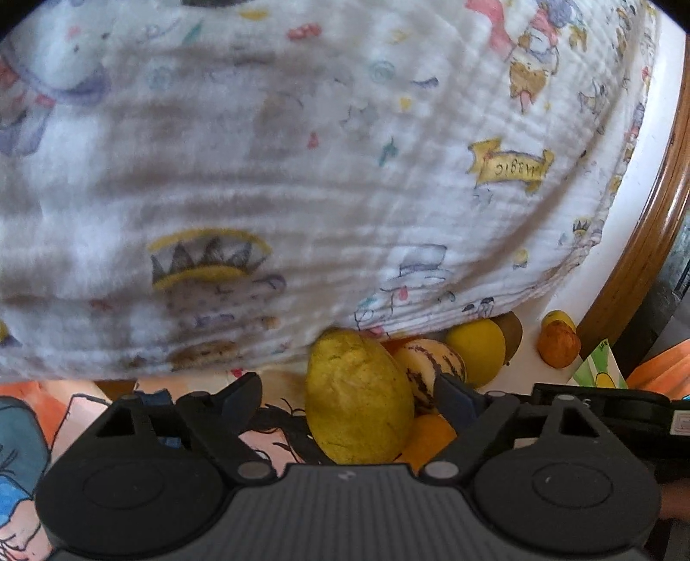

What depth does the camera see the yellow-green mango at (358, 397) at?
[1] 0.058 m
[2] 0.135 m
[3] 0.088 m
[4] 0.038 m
2
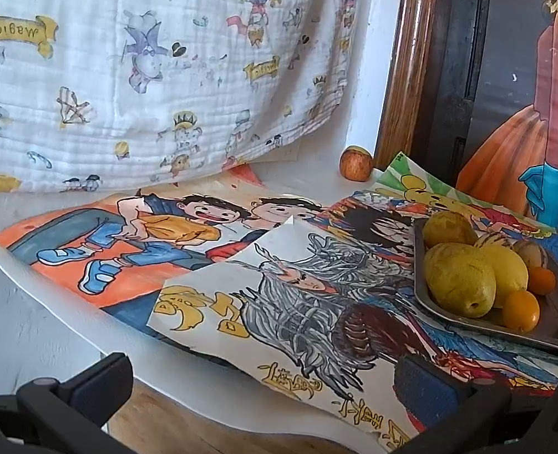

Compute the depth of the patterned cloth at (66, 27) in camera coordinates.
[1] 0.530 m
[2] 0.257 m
2
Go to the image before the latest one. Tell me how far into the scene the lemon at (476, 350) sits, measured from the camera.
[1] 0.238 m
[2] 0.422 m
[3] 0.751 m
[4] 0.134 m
1
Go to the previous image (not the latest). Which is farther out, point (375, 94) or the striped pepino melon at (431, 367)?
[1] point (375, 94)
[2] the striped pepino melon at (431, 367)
2
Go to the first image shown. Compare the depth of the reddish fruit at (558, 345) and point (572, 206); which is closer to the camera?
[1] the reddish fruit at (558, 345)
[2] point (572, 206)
2
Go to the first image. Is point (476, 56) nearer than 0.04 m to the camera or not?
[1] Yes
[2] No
2
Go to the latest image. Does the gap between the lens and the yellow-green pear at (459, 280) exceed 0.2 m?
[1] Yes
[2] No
1
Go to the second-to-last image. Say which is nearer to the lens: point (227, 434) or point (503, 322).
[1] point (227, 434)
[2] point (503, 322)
1
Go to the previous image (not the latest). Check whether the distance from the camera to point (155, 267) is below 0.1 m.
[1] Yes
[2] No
1
